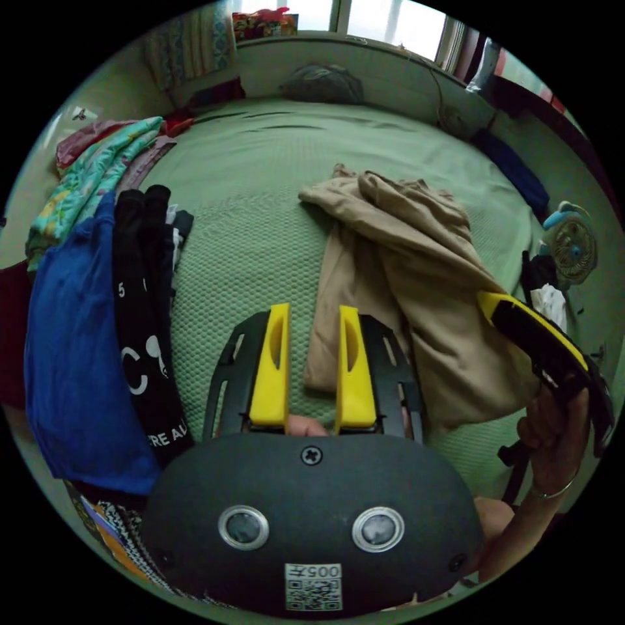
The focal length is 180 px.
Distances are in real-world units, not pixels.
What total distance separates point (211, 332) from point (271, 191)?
21.8 cm

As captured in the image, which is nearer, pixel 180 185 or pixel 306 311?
pixel 306 311

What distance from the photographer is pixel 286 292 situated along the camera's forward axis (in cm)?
18.9

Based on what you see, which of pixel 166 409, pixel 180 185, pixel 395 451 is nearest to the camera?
pixel 395 451

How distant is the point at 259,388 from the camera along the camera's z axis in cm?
7.2

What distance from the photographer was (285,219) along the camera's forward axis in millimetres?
216

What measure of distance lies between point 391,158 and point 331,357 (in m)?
0.452

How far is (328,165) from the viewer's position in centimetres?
26.7

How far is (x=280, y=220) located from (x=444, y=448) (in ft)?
1.169

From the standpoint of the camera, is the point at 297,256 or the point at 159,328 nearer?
the point at 159,328

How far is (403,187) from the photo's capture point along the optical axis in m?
0.208

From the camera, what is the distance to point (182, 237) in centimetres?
19.1

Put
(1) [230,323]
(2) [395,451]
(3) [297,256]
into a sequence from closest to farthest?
(2) [395,451]
(1) [230,323]
(3) [297,256]

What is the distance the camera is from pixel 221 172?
0.257 meters

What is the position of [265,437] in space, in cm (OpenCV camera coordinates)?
(-1.6, 3.9, 5.0)

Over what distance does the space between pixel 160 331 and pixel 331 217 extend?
235mm

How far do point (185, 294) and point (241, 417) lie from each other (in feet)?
0.596

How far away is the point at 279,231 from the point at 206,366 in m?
0.176

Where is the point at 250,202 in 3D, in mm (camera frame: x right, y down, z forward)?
(-95, -166, 226)

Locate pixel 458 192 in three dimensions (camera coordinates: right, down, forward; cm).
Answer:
(33.3, -29.0, 28.8)

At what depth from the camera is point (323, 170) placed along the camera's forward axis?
0.852 feet

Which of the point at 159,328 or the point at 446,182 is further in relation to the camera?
the point at 446,182

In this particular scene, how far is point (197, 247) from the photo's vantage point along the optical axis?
199 millimetres
